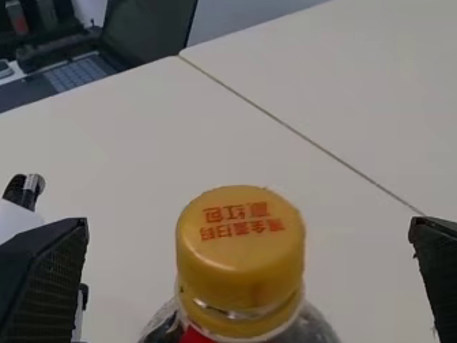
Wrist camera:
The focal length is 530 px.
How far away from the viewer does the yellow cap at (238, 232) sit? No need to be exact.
0.10 meters
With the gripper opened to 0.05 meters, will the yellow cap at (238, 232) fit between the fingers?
Yes
